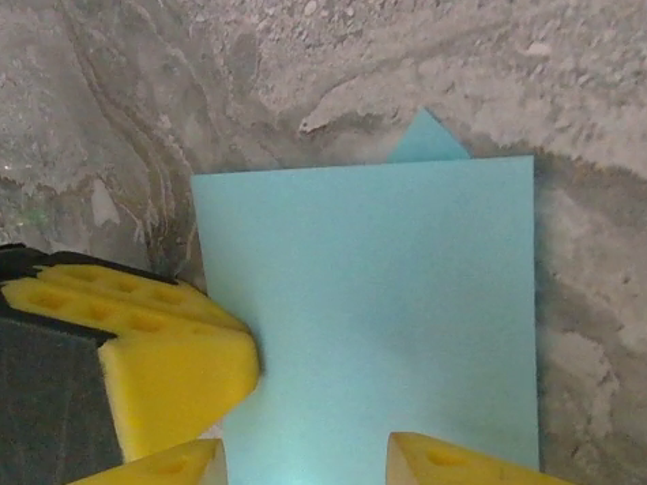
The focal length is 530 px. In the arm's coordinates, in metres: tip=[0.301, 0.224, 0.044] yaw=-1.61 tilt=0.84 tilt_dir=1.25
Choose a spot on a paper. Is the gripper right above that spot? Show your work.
Paper: at (379, 279)
Where the gripper would land: (398, 408)
Error right in the image ≈ -0.004 m
Error up in the image ≈ 0.027 m
Image right, in the arm's axes = (cos(yaw), sin(yaw)) = (cos(-1.61), sin(-1.61)) = (-0.039, -0.999)
Image up, in the arm's axes = (-sin(yaw), cos(yaw)) = (0.999, -0.039)
Move = error right × image right + error up × image up = -0.004 × (-0.039, -0.999) + 0.027 × (0.999, -0.039) = (0.027, 0.003) m
Goal = tip + move = (0.301, 0.224) + (0.027, 0.003) = (0.328, 0.227) m
Distance to move = √(0.027² + 0.003²) = 0.027 m
Lined up (within 0.02 m)? 0.027 ≥ 0.02, so no
